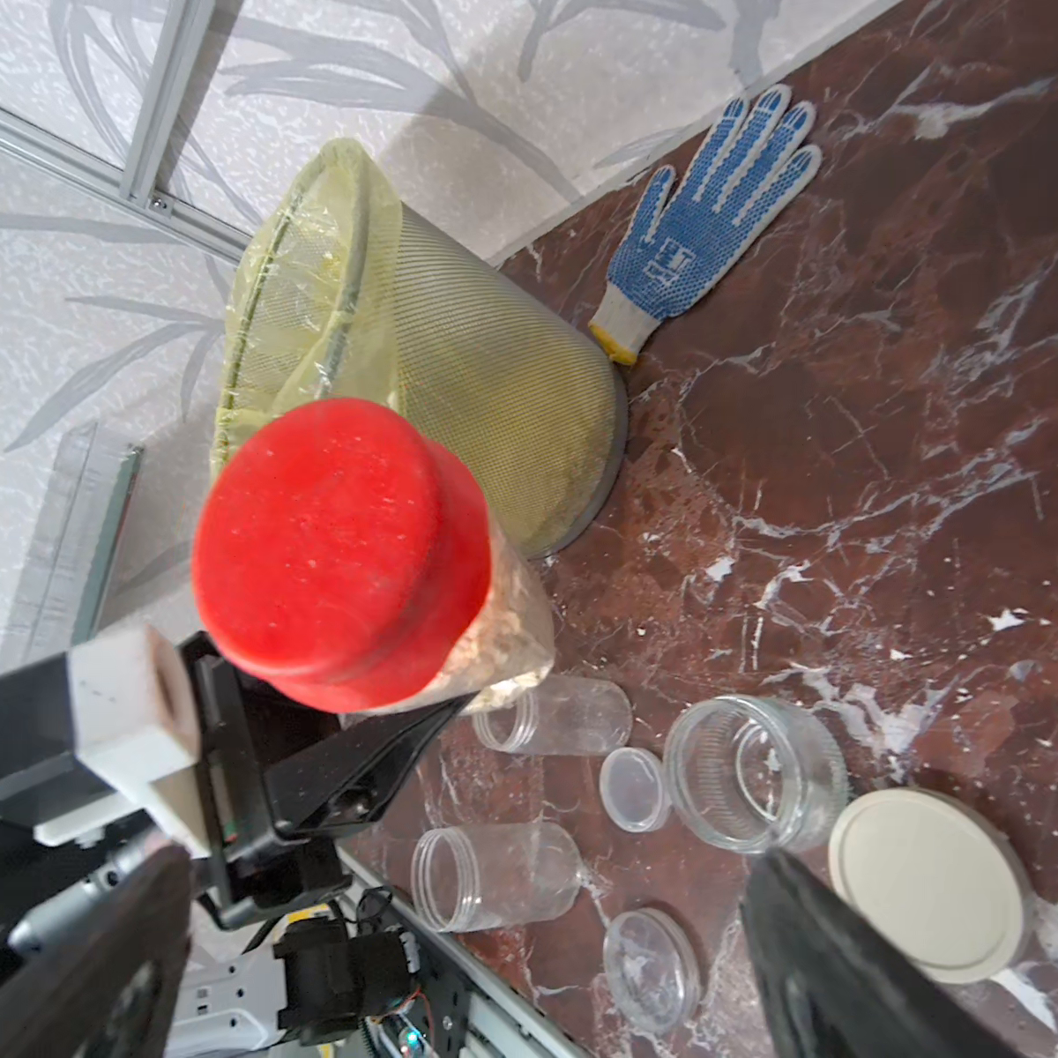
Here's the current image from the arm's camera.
[INFO] the red cap aperture needed: 0.069 m.
[INFO] spatial distance the blue glove seen at [686, 240] to the red cap seen at [339, 570]: 0.499 m.
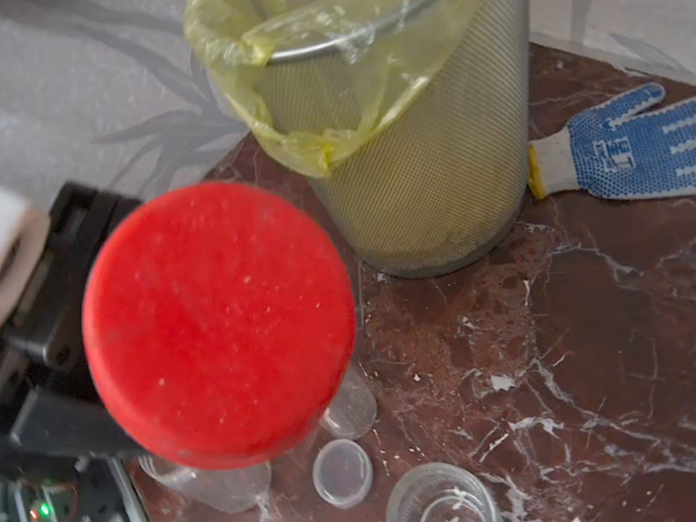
[INFO] spatial distance the blue glove seen at [685, 148] to the red cap seen at [217, 298]: 0.543 m.
